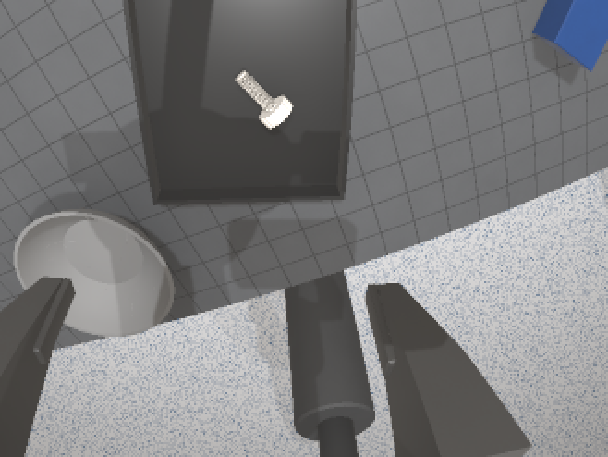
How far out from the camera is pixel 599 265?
1.308m

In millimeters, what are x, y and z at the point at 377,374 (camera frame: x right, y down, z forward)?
(272, 516, 1488)

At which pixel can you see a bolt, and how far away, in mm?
[270,106], 235 mm

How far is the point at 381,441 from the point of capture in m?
1.846

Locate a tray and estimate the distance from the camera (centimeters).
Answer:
(224, 41), 22.2 centimeters

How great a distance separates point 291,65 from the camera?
0.770 feet

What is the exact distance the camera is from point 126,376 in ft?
4.544

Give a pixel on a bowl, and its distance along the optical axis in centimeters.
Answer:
(98,271), 30.8 centimeters

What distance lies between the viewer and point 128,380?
1.399 meters

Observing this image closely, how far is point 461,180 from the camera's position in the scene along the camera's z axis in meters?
0.298

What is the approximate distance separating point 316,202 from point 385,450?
6.553ft

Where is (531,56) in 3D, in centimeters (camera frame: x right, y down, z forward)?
(15.3, -10.8, 24.7)

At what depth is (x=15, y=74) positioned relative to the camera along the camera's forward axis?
0.704 feet

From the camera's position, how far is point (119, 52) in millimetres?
219
